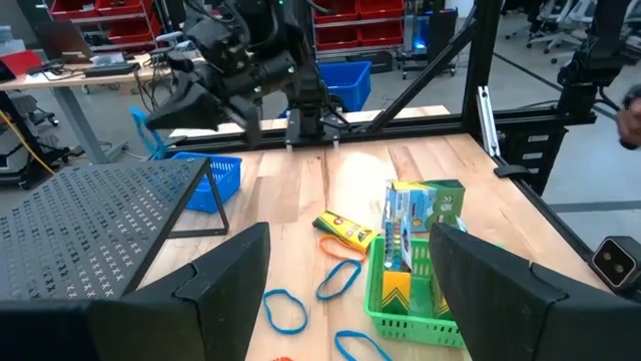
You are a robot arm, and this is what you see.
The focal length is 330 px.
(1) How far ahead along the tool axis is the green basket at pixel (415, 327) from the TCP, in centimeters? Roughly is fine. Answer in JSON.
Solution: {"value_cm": 16}
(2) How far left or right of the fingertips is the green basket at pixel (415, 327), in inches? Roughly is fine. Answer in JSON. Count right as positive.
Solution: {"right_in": 3}
